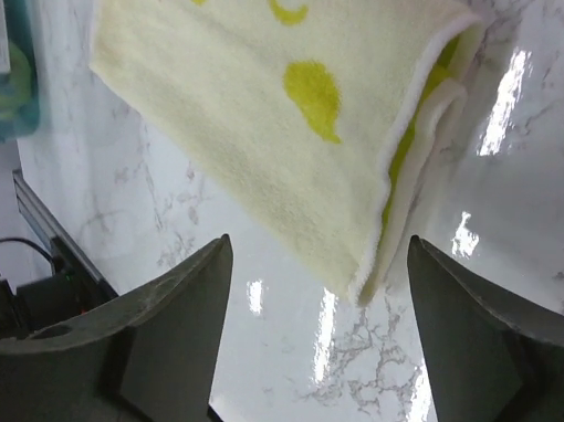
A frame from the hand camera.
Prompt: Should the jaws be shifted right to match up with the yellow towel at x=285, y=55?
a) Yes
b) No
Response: b)

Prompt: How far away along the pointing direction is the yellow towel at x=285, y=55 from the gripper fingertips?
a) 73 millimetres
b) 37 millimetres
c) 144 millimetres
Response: a)

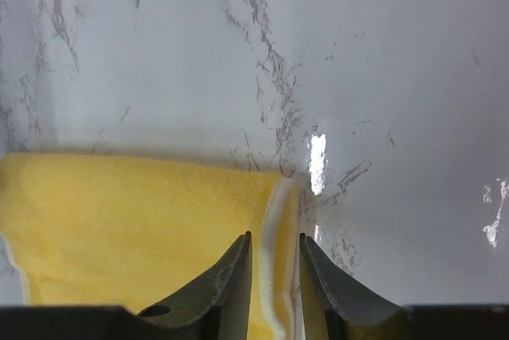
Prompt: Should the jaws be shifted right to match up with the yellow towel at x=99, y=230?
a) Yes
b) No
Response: b)

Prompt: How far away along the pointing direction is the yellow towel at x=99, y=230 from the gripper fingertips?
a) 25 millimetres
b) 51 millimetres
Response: b)

